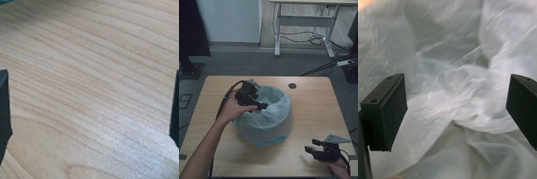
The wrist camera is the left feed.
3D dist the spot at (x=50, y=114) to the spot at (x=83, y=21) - 2.7 in
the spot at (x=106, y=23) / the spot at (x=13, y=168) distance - 4.0 in
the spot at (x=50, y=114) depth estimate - 6.1 in
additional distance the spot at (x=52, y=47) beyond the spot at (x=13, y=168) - 1.7 in
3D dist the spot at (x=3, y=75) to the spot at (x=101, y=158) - 2.4 in
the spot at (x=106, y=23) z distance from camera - 7.3 in
